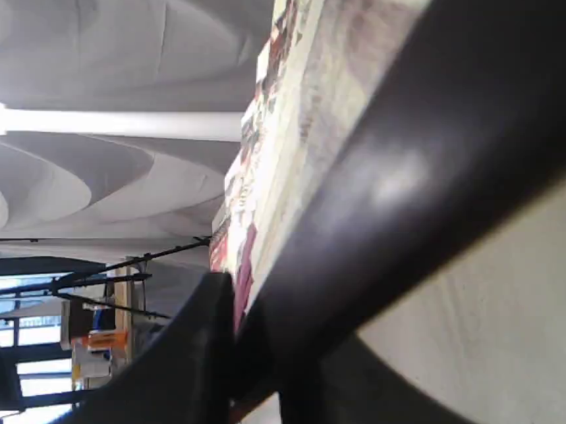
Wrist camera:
- How far does the camera sit from the surface at (337, 361)? Report lengths in metres.
- Roughly 0.08 meters from the viewpoint.
- Let me know the depth of the surface at (225, 3). Report lengths in metres.
- Roughly 1.58 meters.
- Compare the surface at (53, 253) with the surface at (1, 126): which one is closer to the camera?
- The surface at (1, 126) is closer.
- I'd like the distance from the camera to the surface at (561, 205). Report lengths in metres.
- It's roughly 0.31 meters from the lens.
- I'd like to know the distance between the surface at (134, 230) and the surface at (561, 205). Report lengths in metres.
- Somewhere around 2.77 meters.
- I want to know how far the surface at (134, 230) is from the camera. Report lengths in metres.
- 2.94 meters or so.
- What distance separates the surface at (53, 253) from the surface at (22, 21)? Report lengths in metres.
- 1.72 meters or so.
- The surface at (22, 21) — depth? Report lengths in metres.
- The surface at (22, 21) sits about 1.59 meters away.
